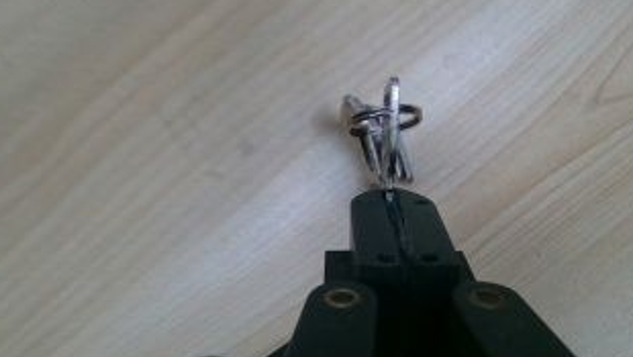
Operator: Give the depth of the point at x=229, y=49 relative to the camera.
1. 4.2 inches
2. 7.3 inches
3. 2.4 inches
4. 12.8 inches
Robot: 2. 7.3 inches
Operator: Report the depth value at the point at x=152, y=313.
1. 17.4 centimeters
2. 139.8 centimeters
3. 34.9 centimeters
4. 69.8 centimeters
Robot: 1. 17.4 centimeters
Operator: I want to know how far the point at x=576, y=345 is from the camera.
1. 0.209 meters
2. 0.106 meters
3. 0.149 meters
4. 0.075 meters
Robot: 3. 0.149 meters
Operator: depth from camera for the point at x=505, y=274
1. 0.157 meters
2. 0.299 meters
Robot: 1. 0.157 meters
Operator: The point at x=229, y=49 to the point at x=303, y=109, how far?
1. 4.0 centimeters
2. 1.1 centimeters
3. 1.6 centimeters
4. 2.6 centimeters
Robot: 1. 4.0 centimeters
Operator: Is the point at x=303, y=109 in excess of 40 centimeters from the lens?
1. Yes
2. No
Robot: 2. No
